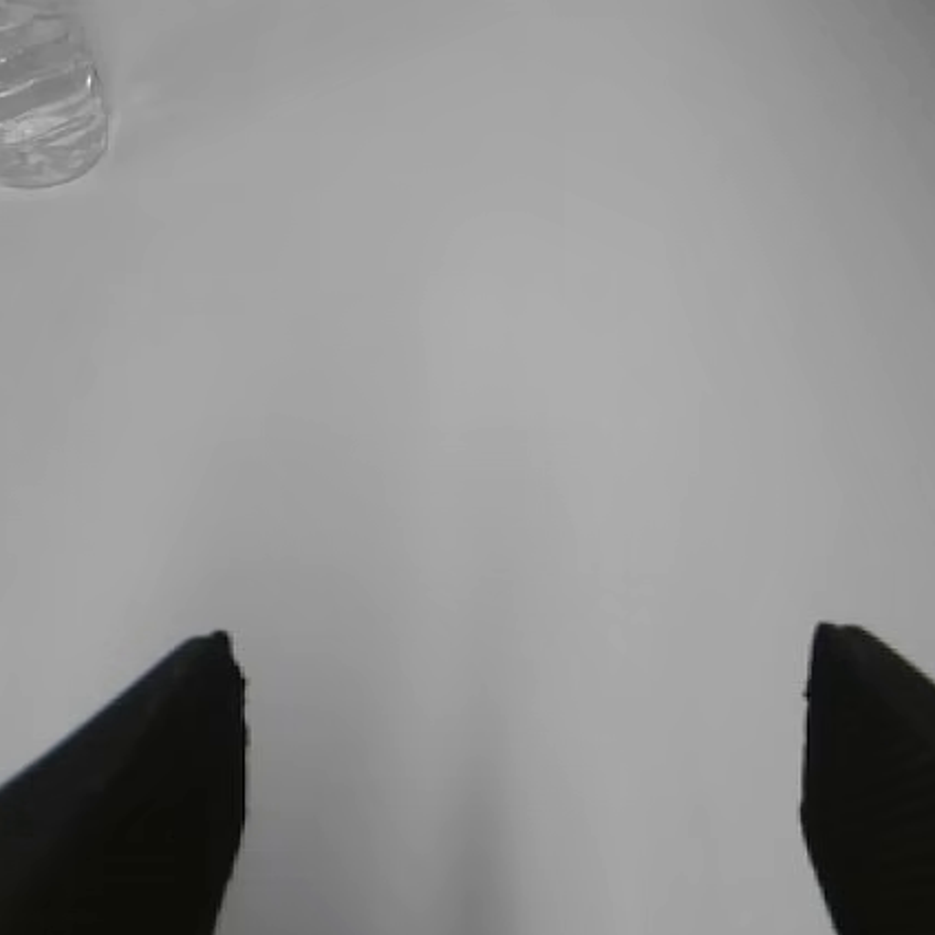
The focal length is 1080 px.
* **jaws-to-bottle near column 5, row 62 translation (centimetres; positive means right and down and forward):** (-20.7, -4.4, +39.1)
